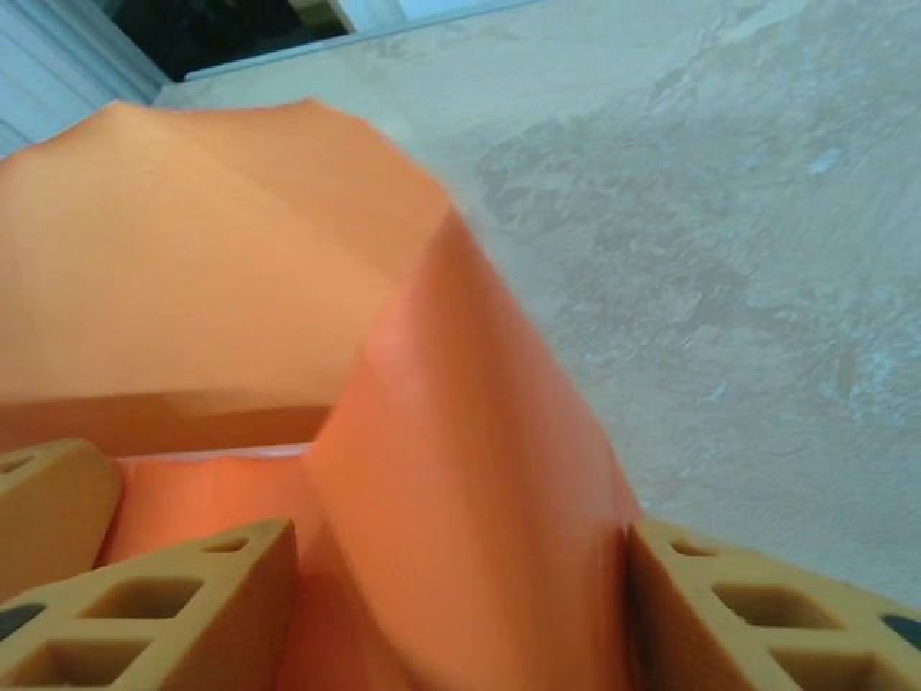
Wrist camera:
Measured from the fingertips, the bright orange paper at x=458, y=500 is 2cm away.
